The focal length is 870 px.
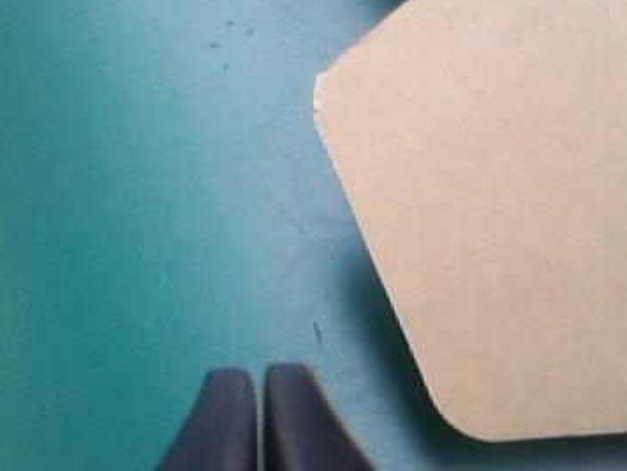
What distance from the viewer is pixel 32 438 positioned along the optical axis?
0.31 m

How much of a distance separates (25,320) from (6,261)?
26 mm

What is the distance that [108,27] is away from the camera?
0.37 meters

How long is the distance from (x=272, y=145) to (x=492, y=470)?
0.470 ft

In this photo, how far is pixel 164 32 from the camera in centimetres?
36.7

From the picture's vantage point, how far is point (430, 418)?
301mm

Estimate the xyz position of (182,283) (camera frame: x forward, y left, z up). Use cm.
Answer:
(32.5, 4.9, -1.8)

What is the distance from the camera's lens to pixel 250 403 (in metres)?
0.10

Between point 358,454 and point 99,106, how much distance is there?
0.949ft

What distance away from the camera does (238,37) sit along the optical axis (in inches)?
14.30

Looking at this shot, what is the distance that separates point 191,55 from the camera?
36.2 cm

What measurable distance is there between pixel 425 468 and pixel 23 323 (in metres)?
0.15

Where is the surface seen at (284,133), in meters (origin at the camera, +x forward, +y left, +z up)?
(0.345, 0.012, 0.041)

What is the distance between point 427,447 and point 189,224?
0.390 feet

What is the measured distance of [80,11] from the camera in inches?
14.74

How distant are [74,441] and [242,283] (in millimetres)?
82

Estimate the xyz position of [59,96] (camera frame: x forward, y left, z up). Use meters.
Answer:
(0.359, 0.107, 0.059)

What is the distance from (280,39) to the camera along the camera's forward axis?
361 mm
